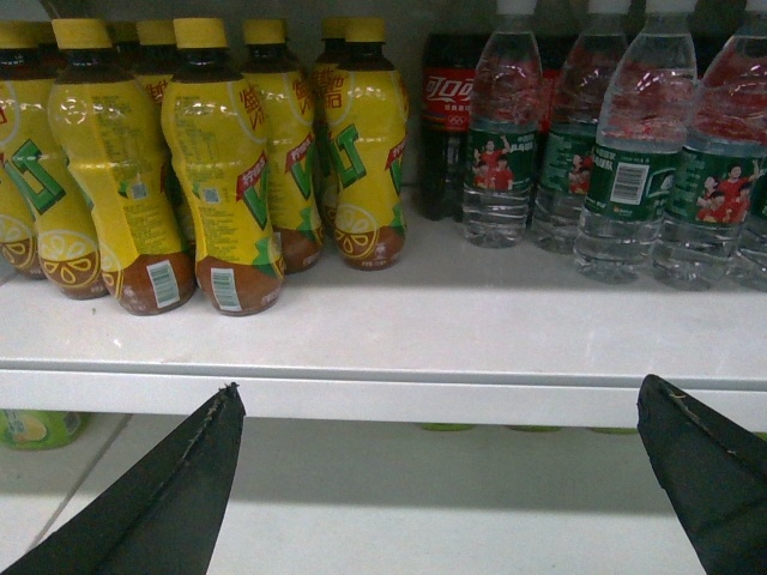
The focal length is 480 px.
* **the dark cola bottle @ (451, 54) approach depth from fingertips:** 43 cm.
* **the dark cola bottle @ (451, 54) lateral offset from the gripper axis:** 5 cm right.
